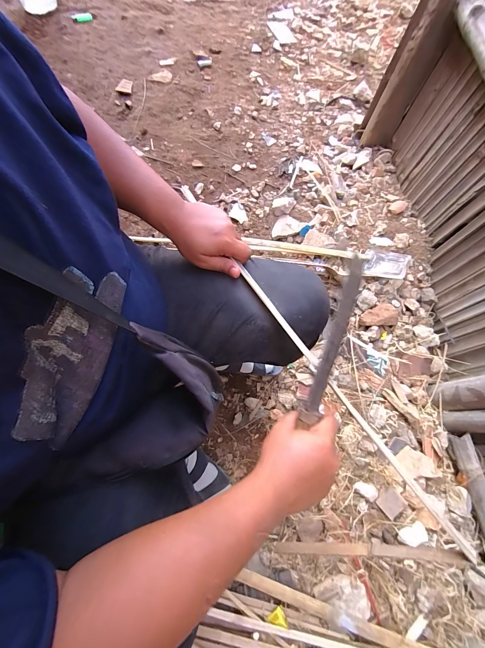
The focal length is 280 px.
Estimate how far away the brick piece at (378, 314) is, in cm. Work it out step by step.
Opposite edges: (359, 317), (398, 317)
Physical size ≈ 11.4 cm
Size in pixels = 398 − 359 = 39 px
Distance = focal length × physical size / size in pixels = 280 × 11.4 / 39 = 81.8 cm
